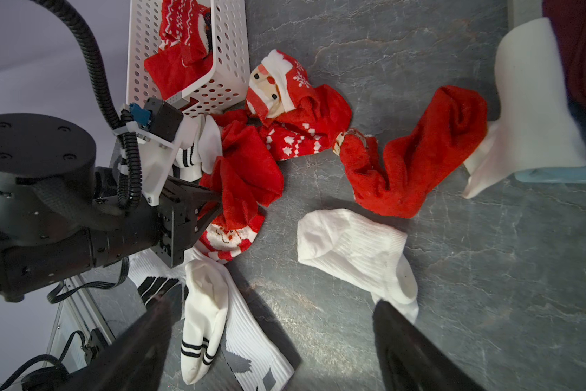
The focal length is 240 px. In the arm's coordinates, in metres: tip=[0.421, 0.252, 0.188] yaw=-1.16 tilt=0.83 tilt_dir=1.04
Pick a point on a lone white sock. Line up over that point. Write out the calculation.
Lone white sock: pixel (351, 248)
Where the gripper would land: (359, 266)
Offset right in the image ≈ -0.007 m
Offset up in the image ≈ 0.016 m
Image right, in the arm's axes = (cos(yaw), sin(yaw)) = (cos(-1.16), sin(-1.16)) = (0.399, -0.917)
Image up, in the arm's axes = (-sin(yaw), cos(yaw)) = (0.917, 0.399)
Move = offset right * image right + offset up * image up = -0.007 * (0.399, -0.917) + 0.016 * (0.917, 0.399) = (0.012, 0.013) m
Goal = tip + move = (0.421, 0.252) + (0.012, 0.013) = (0.433, 0.265) m
Length of the move = sqrt(0.012^2 + 0.013^2) = 0.018 m
Already lined up (within 0.02 m)? 0.018 < 0.02, so yes
